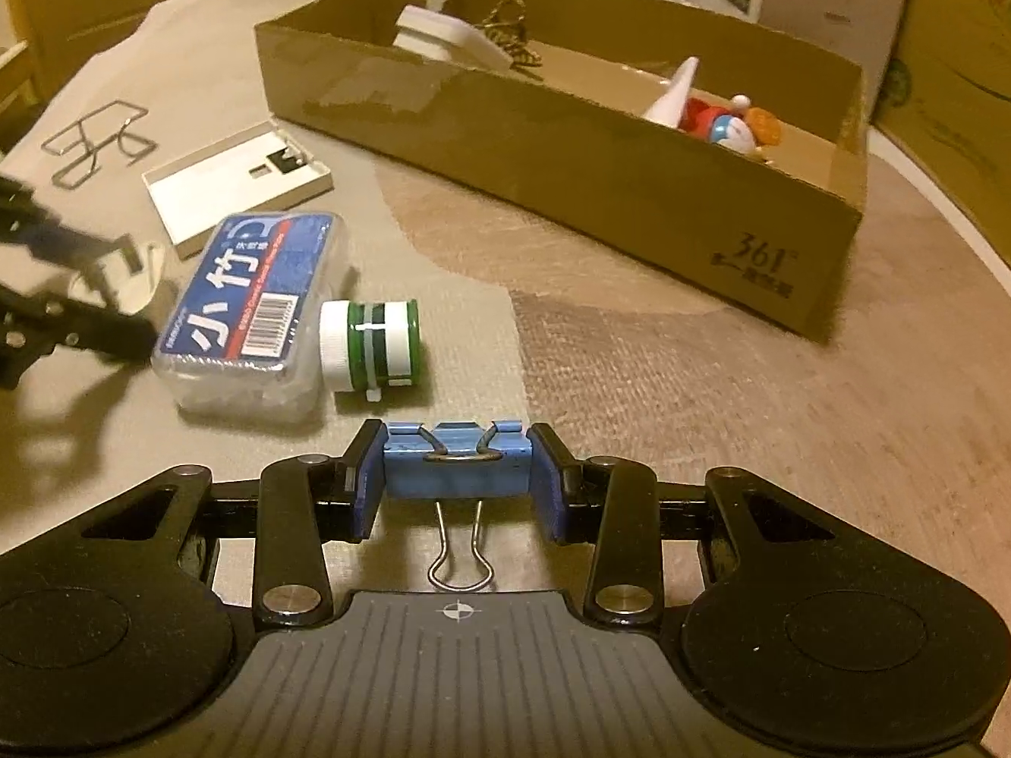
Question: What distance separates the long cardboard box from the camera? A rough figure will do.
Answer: 9 inches

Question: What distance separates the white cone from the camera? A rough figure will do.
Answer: 11 inches

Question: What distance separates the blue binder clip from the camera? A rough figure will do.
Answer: 5 inches

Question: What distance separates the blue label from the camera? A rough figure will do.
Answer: 7 inches

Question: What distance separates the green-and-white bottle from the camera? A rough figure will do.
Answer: 7 inches

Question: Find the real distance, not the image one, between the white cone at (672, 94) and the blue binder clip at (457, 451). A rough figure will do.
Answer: 9 inches

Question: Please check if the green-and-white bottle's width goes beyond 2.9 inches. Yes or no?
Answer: no

